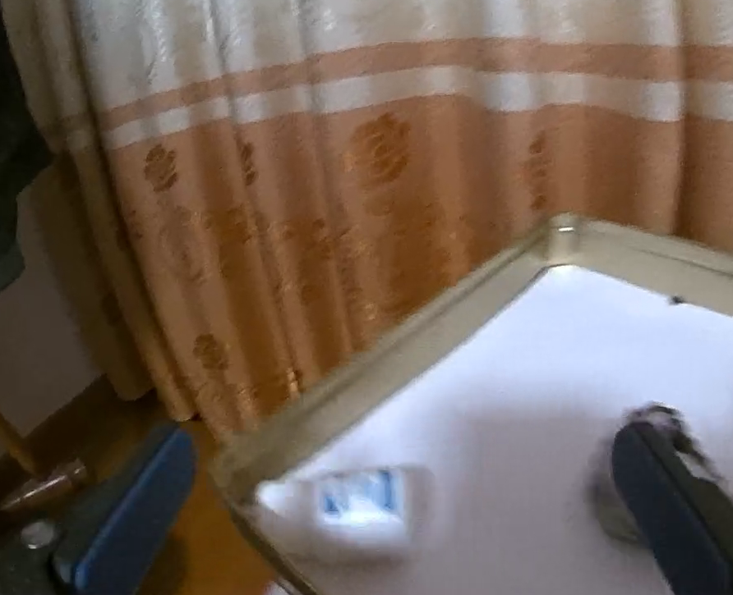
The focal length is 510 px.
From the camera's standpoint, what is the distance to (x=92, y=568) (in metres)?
0.061

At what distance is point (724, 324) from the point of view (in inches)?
10.30

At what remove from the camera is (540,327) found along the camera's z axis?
29.3 centimetres

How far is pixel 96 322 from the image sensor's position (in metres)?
1.077

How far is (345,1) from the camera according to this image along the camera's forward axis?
1.495 ft

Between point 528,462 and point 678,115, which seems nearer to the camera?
point 528,462

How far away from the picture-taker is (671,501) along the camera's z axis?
7.3 cm

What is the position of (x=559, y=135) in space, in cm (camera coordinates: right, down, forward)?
(19.4, -16.5, 46.5)

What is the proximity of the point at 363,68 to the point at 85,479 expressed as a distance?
0.777m

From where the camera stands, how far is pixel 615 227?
308 mm

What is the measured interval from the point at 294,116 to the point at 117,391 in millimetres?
940

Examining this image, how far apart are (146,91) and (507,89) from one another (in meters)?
0.560

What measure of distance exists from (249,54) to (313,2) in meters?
0.131

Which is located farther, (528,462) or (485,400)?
(485,400)

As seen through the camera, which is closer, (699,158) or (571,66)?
(699,158)

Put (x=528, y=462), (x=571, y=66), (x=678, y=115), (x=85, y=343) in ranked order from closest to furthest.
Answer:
(x=528, y=462) → (x=678, y=115) → (x=571, y=66) → (x=85, y=343)

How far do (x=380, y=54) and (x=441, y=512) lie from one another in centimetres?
46.1

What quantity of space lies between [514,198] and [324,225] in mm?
293

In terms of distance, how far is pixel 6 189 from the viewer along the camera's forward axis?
0.535m

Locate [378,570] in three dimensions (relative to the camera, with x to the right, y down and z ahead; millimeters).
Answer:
(3, 107, 176)

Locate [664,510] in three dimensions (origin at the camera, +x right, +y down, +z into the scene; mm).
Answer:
(55, 41, 76)

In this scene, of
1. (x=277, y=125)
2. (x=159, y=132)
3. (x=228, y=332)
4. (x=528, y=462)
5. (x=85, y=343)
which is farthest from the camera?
(x=85, y=343)

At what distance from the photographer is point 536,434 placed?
8.89 inches
